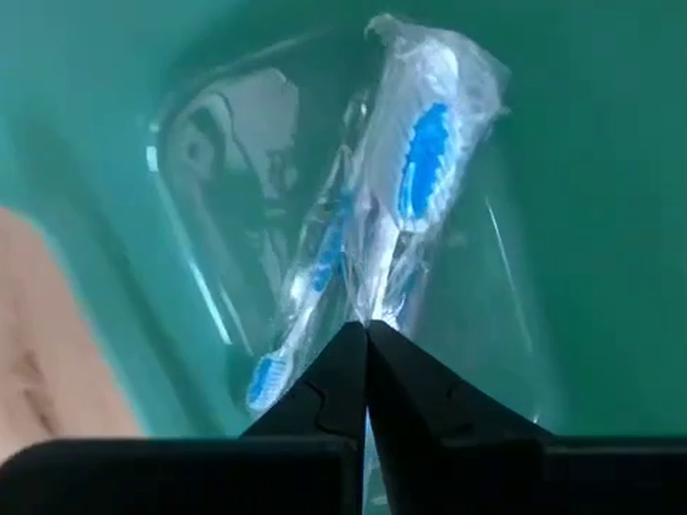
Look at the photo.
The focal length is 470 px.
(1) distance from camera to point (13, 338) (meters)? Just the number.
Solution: 0.216
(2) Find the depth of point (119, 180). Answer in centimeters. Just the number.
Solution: 20.4
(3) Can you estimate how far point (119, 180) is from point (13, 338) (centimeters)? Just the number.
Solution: 9.5
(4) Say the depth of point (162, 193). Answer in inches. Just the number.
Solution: 8.2
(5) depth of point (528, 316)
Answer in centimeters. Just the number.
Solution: 22.4
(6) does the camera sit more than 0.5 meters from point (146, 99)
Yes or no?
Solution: No.
